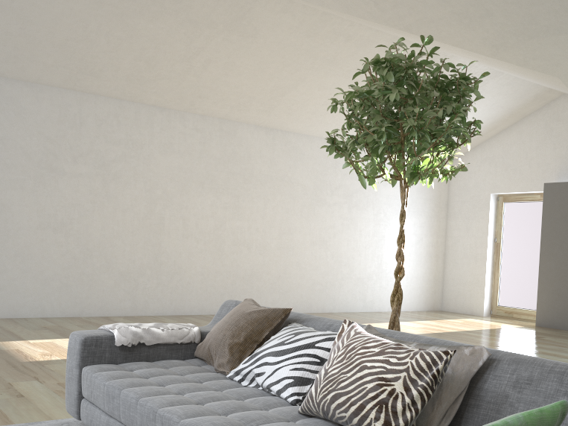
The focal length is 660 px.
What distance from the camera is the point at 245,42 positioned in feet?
26.1

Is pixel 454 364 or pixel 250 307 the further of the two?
pixel 250 307

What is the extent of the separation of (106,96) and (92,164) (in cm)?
88

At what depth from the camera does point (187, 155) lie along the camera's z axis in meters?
9.23

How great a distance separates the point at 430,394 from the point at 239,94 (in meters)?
7.47

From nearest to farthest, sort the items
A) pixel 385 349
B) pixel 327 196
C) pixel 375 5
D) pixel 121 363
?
1. pixel 385 349
2. pixel 121 363
3. pixel 375 5
4. pixel 327 196

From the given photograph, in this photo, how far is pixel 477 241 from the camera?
11.5 m

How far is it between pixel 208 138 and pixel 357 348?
24.6ft

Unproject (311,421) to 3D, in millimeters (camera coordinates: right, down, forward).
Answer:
(92, 706, 2200)

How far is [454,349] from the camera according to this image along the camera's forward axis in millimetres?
2136

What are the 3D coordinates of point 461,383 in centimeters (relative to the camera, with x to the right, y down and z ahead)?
(57, 55, 207)

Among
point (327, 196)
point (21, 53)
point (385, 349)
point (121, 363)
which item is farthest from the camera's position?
point (327, 196)

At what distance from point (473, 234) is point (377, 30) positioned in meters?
4.88

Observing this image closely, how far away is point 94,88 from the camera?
844 cm

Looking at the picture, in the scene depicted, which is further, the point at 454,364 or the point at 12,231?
the point at 12,231

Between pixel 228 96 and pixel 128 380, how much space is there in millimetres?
6662

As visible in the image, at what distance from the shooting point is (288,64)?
8509 millimetres

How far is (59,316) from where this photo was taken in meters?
8.26

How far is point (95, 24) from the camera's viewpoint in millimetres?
7358

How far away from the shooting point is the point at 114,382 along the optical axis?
2731 mm

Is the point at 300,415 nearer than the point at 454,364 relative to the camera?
No

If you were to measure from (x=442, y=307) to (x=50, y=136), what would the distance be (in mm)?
7340

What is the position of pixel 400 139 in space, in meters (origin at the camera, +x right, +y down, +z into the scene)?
(0.53, -0.34, 3.02)
